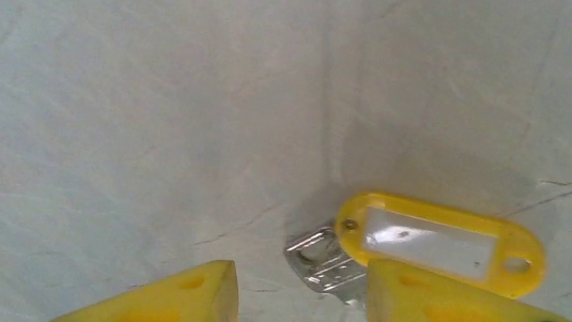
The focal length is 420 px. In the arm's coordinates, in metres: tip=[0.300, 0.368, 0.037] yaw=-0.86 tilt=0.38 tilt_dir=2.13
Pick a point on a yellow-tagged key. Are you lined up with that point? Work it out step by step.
Yellow-tagged key: at (320, 259)
Spot straight below the gripper: (331, 222)
Gap right in the picture ≈ -0.004 m
Gap up in the picture ≈ -0.015 m
Picture right, in the arm's axes = (cos(yaw), sin(yaw)) = (cos(-0.86), sin(-0.86)) = (0.652, -0.758)
Picture up, in the arm's axes = (-sin(yaw), cos(yaw)) = (0.758, 0.652)
Move = gap right × picture right + gap up × picture up = -0.004 × (0.652, -0.758) + (-0.015) × (0.758, 0.652) = (-0.014, -0.007) m
Target = tip + move = (0.300, 0.368) + (-0.014, -0.007) = (0.286, 0.361) m
Distance to move = √((-0.014)² + (-0.007)²) = 0.016 m
Lined up (within 0.02 m)? 0.016 < 0.02, so yes
